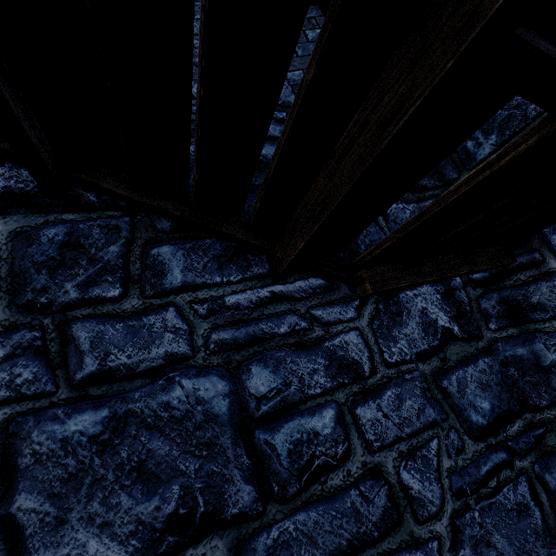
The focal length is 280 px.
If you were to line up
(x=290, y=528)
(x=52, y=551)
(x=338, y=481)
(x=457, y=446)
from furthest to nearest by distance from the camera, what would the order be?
(x=457, y=446) → (x=338, y=481) → (x=290, y=528) → (x=52, y=551)

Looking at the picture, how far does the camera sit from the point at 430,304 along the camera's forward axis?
7.70 feet

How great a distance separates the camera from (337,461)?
5.50 feet

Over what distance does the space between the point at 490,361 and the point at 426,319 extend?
0.66 m

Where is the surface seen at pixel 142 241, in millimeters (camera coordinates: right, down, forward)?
(-881, -239, 1801)

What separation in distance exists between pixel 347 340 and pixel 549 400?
1.78 metres

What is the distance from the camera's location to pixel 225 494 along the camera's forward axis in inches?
57.2

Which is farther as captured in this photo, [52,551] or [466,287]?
[466,287]

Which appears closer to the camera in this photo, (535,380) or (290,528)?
(290,528)

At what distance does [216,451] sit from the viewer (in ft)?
4.96

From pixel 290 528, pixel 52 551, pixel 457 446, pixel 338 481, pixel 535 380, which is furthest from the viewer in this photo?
pixel 535 380

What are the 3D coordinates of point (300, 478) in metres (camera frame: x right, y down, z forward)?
(0.13, 1.14, 1.58)

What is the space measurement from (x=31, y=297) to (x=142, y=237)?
66 centimetres

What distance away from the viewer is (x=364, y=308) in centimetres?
213

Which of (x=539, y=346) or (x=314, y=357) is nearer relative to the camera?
(x=314, y=357)

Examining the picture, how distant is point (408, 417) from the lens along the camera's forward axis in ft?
6.30

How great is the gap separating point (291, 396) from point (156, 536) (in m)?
0.92

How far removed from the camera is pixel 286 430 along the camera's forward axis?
1.65 metres

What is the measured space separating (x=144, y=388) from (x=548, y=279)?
10.1 feet

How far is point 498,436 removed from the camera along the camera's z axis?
6.82ft

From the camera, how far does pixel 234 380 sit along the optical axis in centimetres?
167

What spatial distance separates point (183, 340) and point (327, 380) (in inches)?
37.7

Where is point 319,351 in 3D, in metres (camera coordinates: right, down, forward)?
(0.28, 0.50, 1.90)
